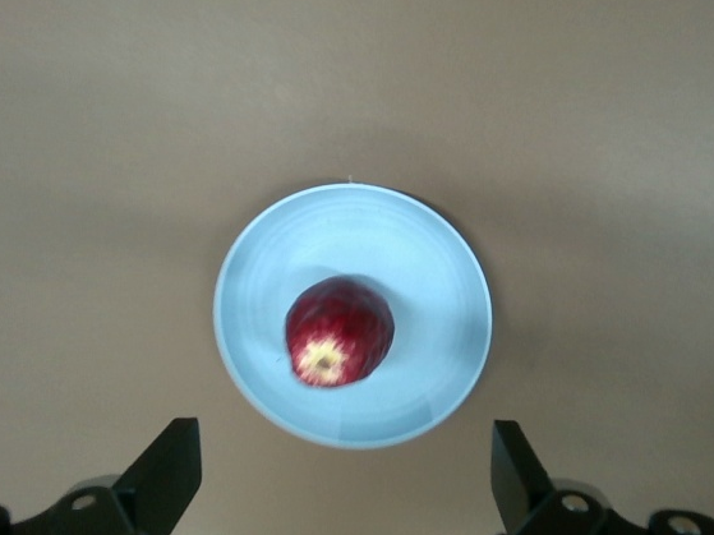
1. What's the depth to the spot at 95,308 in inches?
Around 15.8 in.
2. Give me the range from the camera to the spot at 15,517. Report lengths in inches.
Around 18.1 in.
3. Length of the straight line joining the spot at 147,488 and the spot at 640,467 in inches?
Around 15.8 in.
